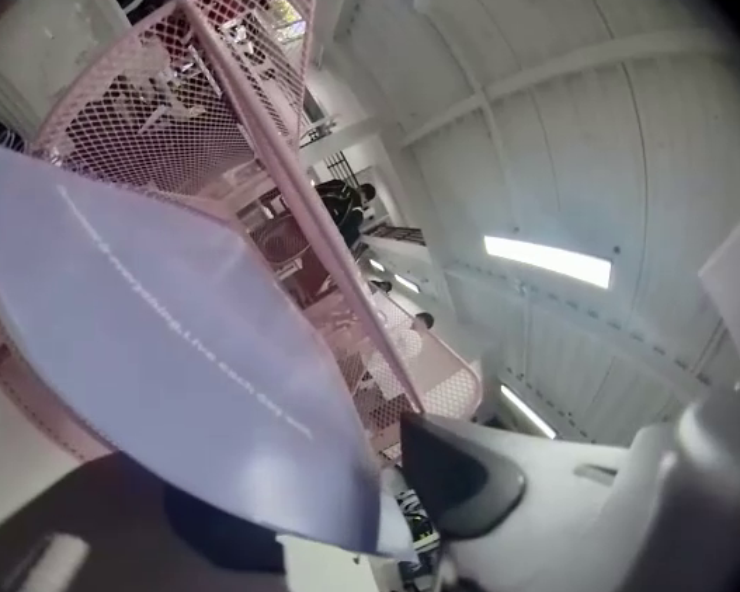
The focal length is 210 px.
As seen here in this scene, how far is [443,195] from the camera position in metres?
2.811

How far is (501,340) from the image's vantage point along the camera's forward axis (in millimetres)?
3278

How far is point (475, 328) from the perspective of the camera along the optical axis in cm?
376.6

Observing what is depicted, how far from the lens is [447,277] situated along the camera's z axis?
360.9 cm

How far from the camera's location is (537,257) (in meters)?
1.513

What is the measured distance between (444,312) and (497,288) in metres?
1.994

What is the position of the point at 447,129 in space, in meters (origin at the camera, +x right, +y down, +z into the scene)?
(0.883, -1.849, 2.001)

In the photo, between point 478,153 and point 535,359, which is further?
point 535,359

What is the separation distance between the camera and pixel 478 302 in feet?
11.280

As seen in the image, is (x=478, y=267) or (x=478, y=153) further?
(x=478, y=267)

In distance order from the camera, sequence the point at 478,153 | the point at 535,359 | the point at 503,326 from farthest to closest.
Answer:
the point at 503,326 > the point at 535,359 > the point at 478,153

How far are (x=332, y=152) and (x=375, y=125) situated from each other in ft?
2.395

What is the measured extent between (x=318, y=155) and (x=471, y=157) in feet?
6.049

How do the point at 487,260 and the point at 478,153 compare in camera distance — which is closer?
the point at 478,153

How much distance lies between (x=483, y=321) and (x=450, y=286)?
873 mm

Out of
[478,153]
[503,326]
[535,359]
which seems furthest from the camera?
[503,326]

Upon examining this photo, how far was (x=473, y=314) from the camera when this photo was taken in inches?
147.74

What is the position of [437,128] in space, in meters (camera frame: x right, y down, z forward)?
(0.756, -1.818, 1.960)

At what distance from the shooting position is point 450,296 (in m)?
3.778

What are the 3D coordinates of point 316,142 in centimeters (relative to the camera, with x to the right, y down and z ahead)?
(-64.9, -202.2, 239.9)

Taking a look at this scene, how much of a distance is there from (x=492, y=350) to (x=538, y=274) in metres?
1.786

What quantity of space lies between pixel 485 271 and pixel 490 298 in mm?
459

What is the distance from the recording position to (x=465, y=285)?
11.614 ft
